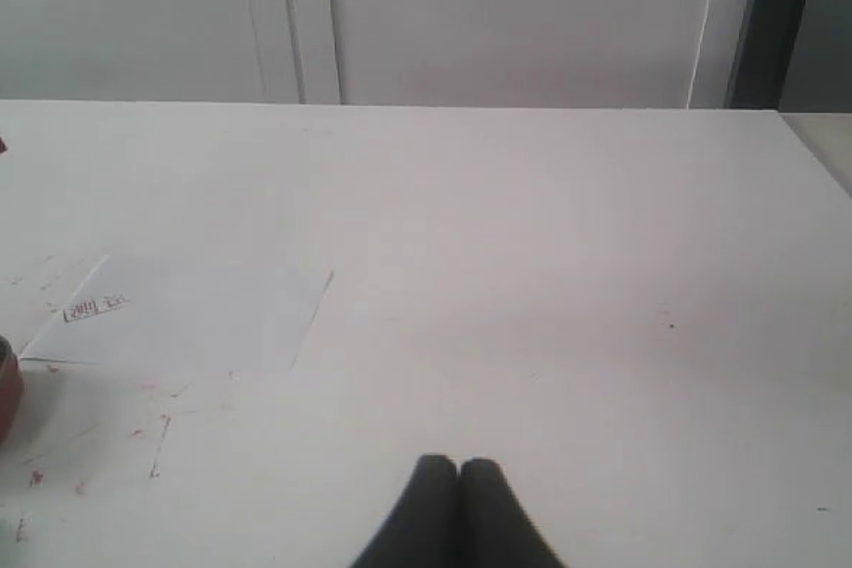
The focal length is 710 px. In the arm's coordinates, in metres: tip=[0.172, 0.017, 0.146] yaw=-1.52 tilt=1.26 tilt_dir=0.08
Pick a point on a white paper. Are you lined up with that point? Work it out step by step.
White paper: pixel (184, 312)
Spot straight below the gripper: below the picture
Gap right in the picture ~ -0.181 m
Gap up in the picture ~ 0.285 m
Picture right, in the arm's axes = (cos(yaw), sin(yaw)) = (cos(-1.52), sin(-1.52)) = (0.051, -0.999)
Picture up, in the arm's axes = (-sin(yaw), cos(yaw)) = (0.999, 0.051)
Move = gap right * picture right + gap up * picture up = -0.181 * (0.051, -0.999) + 0.285 * (0.999, 0.051) = (0.275, 0.195) m
Goal = tip + move = (0.172, 0.017) + (0.275, 0.195) = (0.447, 0.212) m
Length of the move = sqrt(0.275**2 + 0.195**2) = 0.337 m
Lined up (within 0.02 m)? 0.337 >= 0.02, so no
